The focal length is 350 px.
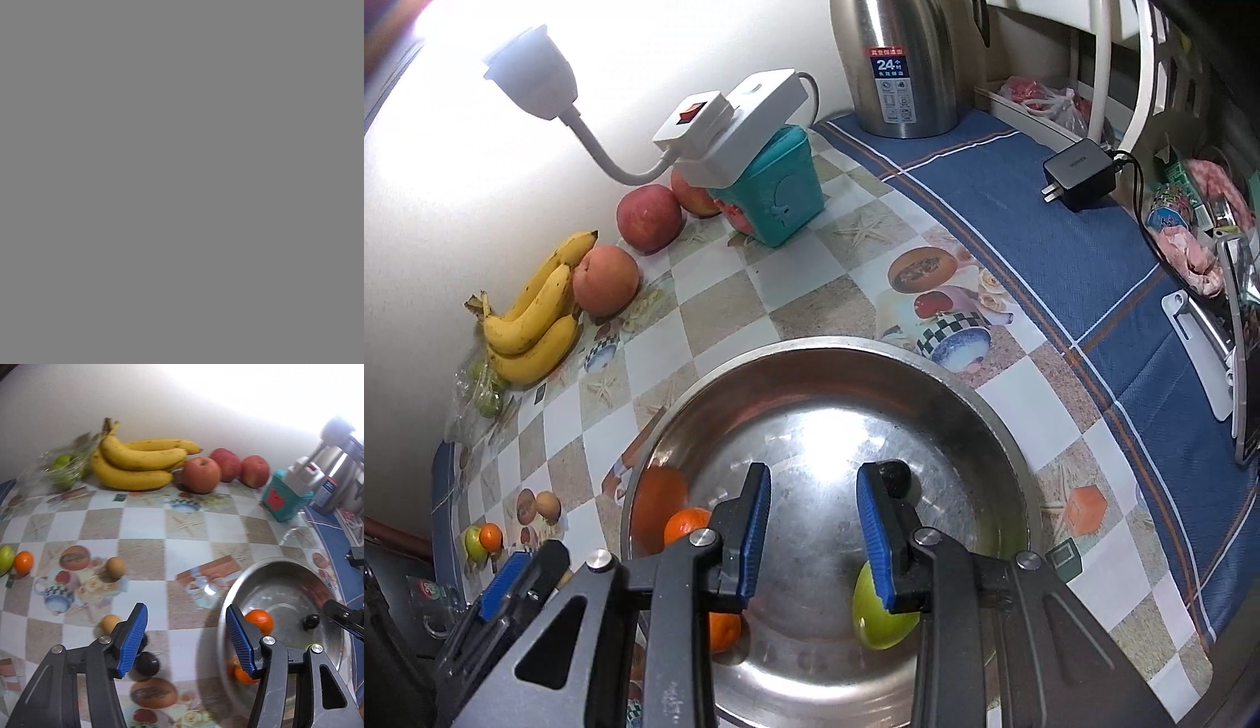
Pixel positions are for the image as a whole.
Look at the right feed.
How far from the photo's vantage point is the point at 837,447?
0.199 m

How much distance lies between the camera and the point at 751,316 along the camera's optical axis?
253mm

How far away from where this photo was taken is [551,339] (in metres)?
0.294

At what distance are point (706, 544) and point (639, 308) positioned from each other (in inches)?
11.40

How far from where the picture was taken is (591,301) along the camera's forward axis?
27.7 cm

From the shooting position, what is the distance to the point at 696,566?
6.6 cm

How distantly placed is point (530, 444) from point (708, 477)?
25.3cm

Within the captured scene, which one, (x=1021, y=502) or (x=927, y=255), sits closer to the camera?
(x=1021, y=502)

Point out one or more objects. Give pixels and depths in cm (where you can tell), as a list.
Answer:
- green fruit [882, 622]: 12.6 cm
- small dark fruit [897, 477]: 16.3 cm
- black charger [1078, 174]
- teal box [779, 191]: 23.3 cm
- steel bowl [830, 344]: 18.8 cm
- steel kettle [897, 67]

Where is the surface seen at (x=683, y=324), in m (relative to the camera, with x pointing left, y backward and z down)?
(0.106, -0.271, -0.051)

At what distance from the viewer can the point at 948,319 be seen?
8.17 inches

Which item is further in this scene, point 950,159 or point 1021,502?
point 950,159

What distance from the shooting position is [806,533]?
185mm

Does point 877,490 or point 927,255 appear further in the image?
point 927,255

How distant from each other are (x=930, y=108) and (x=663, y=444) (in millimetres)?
411

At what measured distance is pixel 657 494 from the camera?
19.7 centimetres

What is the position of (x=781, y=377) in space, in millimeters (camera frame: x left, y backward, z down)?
(17, -204, -4)

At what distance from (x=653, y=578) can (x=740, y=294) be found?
0.233 metres
